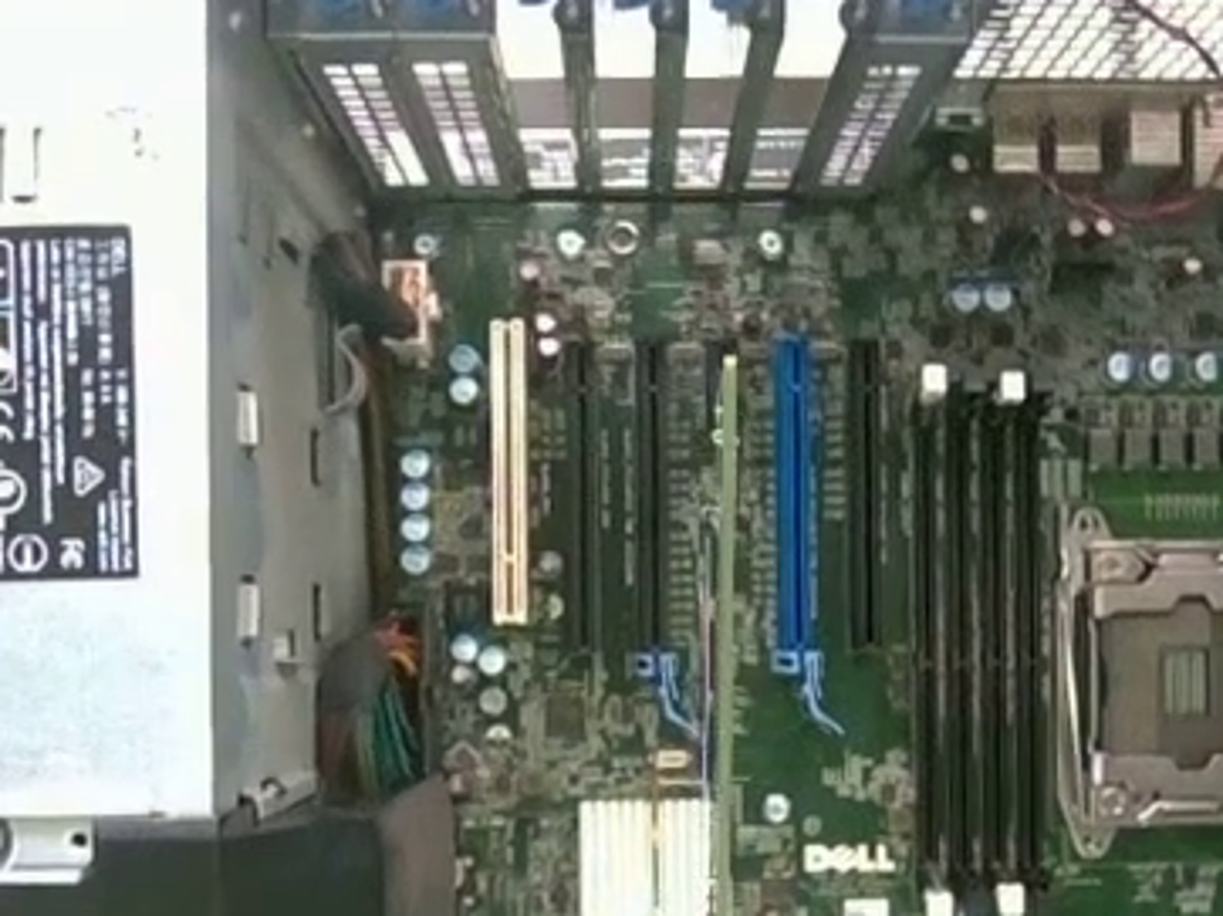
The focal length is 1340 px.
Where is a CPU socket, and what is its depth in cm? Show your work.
Position in the image: (1187, 660)
Endpoints: (1189, 542), (1189, 826)
Apparent span = 826 − 542 = 284 px
Physical span ≈ 8.3 cm
Distance = focal length × physical span / apparent span = 1340 × 8.3 / 284 = 39.2 cm
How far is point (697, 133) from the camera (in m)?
0.338
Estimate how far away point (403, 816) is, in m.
0.299
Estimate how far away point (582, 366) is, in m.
0.381
